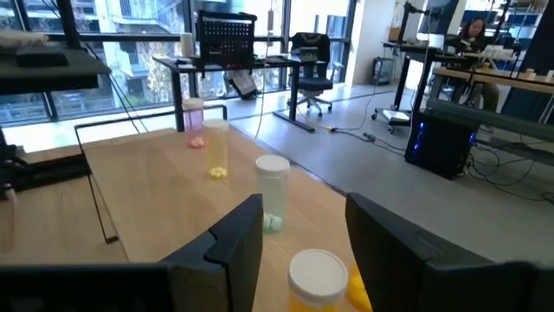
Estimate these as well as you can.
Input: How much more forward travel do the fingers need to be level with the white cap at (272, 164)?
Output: ~10 centimetres
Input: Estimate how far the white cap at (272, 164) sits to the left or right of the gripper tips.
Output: 2 centimetres left
